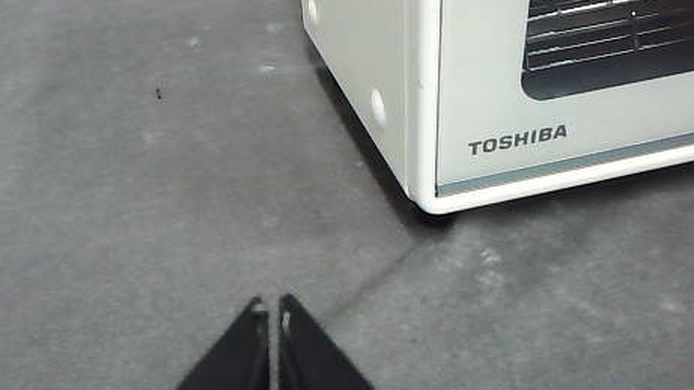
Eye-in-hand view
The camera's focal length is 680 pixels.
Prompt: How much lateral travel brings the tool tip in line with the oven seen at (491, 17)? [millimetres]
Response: right by 76mm

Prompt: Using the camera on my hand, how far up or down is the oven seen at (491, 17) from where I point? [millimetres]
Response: up by 32mm

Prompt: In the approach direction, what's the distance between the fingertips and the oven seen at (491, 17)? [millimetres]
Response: 127mm

